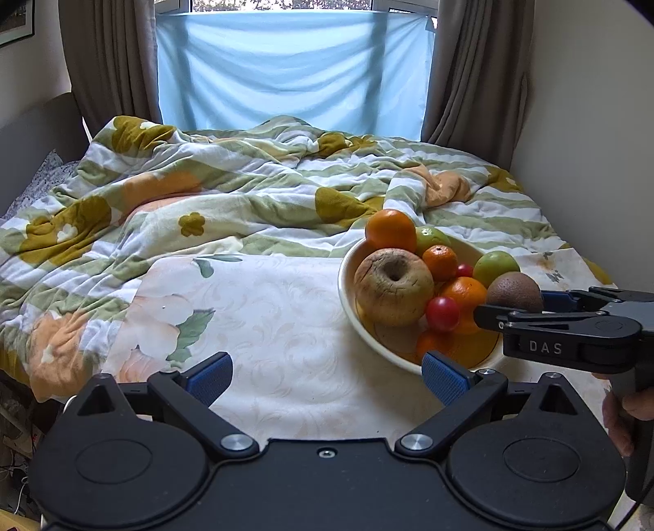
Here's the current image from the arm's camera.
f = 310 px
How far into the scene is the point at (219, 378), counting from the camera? 12.8 cm
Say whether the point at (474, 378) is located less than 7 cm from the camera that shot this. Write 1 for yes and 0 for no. 0
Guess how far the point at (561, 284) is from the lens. 34.3 cm
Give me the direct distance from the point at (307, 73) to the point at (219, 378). 142.1 cm
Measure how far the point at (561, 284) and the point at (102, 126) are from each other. 172.2 cm
